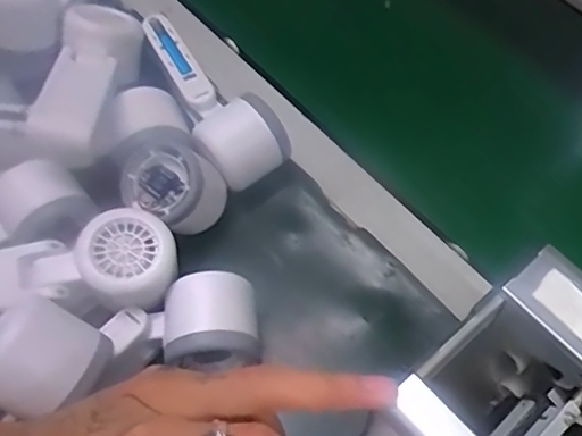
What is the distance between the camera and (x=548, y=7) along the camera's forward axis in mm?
896

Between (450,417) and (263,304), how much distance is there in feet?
0.75

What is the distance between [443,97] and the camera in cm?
101.2

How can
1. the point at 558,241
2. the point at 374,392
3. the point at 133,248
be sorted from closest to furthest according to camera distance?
the point at 374,392 → the point at 133,248 → the point at 558,241

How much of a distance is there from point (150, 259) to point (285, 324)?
0.397 feet

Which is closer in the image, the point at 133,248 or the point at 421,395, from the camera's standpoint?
the point at 421,395

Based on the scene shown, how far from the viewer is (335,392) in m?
0.27

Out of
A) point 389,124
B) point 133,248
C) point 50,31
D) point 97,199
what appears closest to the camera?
point 133,248

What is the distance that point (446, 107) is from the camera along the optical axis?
3.293 ft

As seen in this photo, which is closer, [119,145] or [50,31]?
[119,145]

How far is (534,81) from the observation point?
99.9 centimetres

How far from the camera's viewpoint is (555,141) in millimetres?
1157

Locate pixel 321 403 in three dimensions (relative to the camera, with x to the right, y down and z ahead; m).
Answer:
(0.013, 0.079, 0.268)

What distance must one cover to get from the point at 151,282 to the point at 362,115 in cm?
66.5

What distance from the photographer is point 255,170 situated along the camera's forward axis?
18.93 inches

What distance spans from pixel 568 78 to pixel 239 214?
74.7cm

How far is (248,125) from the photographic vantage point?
1.529ft

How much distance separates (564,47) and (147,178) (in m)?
0.77

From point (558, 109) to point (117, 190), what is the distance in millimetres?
878

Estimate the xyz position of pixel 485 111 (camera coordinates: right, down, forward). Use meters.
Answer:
(0.318, -0.173, 1.017)

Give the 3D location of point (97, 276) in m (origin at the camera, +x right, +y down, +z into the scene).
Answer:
(-0.113, 0.035, 0.385)

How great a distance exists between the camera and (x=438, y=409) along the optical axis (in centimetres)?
26.7

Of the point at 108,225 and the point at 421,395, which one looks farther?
the point at 108,225
